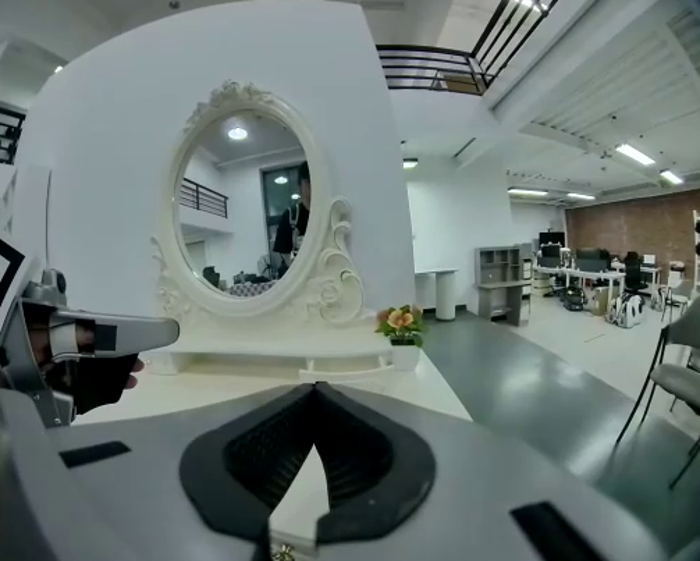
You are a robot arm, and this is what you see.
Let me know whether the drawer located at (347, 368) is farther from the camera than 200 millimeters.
yep

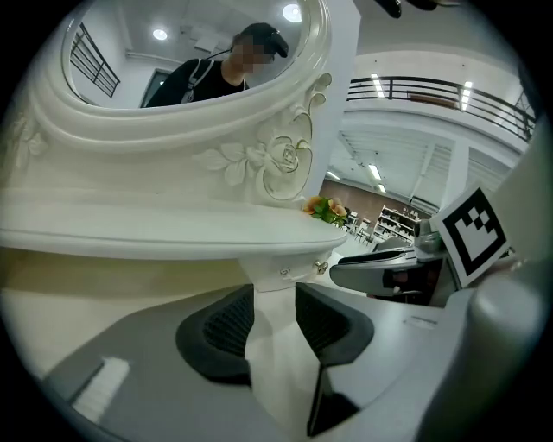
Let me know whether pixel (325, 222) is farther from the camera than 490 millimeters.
nope

